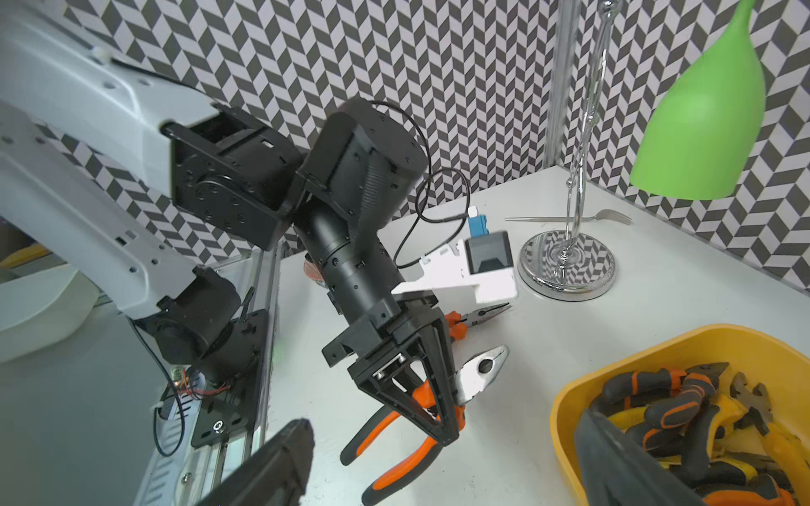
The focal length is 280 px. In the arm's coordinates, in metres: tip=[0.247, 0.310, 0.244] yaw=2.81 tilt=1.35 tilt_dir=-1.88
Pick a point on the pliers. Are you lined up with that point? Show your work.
Pliers: at (476, 375)
Going straight down, the gripper lands: below the image
Error right in the image ≈ 0.026 m
Error up in the image ≈ 0.066 m
Image right, in the arm's axes = (cos(yaw), sin(yaw)) = (cos(2.81), sin(2.81)) = (-0.946, 0.326)
Image up, in the arm's axes = (-sin(yaw), cos(yaw)) = (-0.326, -0.946)
Move = error right * image right + error up * image up = 0.026 * (-0.946, 0.326) + 0.066 * (-0.326, -0.946) = (-0.046, -0.054) m
New position = tip + move = (0.247, 0.310) + (-0.046, -0.054) = (0.201, 0.256) m
Length of the move = sqrt((-0.046)^2 + (-0.054)^2) = 0.071 m
Lined up (within 0.02 m)? 0.071 >= 0.02, so no
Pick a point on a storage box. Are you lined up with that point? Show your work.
Storage box: at (707, 341)
Going straight down, the gripper lands: below the image
Error right in the image ≈ 0.272 m
Error up in the image ≈ 0.138 m
Image right, in the arm's axes = (cos(yaw), sin(yaw)) = (cos(2.81), sin(2.81)) = (-0.946, 0.326)
Image up, in the arm's axes = (-sin(yaw), cos(yaw)) = (-0.326, -0.946)
Move = error right * image right + error up * image up = 0.272 * (-0.946, 0.326) + 0.138 * (-0.326, -0.946) = (-0.302, -0.042) m
New position = tip + move = (0.247, 0.310) + (-0.302, -0.042) = (-0.055, 0.268) m
Length of the move = sqrt((-0.302)^2 + (-0.042)^2) = 0.305 m
Lined up (within 0.02 m)? 0.305 >= 0.02, so no
